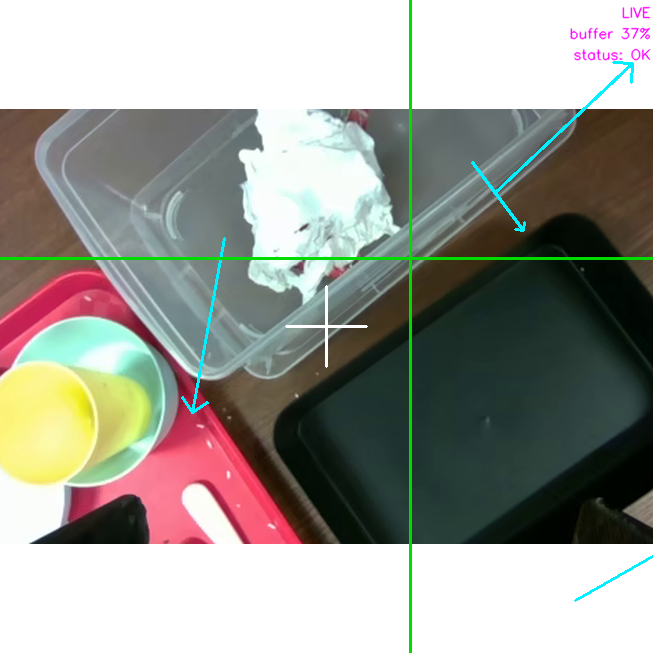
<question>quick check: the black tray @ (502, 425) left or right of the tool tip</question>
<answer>Right.</answer>
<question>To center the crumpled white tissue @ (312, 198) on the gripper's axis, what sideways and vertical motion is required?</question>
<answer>Left by 0.035m and up by 0.041m.</answer>
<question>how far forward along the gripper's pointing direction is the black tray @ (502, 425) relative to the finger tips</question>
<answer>0.216m.</answer>
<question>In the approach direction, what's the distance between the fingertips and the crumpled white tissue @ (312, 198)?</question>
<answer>0.255m.</answer>
